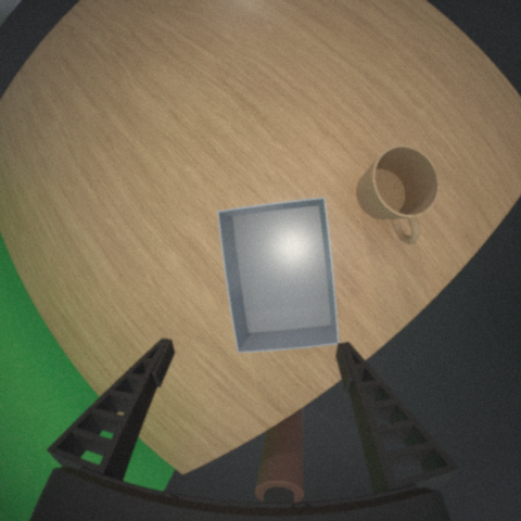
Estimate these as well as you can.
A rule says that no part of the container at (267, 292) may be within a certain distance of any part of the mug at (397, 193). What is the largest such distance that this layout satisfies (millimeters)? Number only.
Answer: 47
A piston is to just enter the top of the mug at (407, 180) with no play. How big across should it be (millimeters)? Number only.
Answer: 70
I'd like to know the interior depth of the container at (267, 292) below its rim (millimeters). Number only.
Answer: 64
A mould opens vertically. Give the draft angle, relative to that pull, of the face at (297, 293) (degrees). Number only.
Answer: 90
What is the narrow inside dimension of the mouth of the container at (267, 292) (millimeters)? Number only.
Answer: 112
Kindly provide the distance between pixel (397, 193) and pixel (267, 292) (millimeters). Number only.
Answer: 216
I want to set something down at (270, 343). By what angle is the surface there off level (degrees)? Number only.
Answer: 90
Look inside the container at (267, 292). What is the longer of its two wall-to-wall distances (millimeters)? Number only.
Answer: 158
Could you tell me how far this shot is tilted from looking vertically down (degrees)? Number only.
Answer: 9
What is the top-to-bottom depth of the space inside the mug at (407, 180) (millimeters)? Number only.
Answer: 87
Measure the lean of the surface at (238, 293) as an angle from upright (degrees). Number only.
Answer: 2
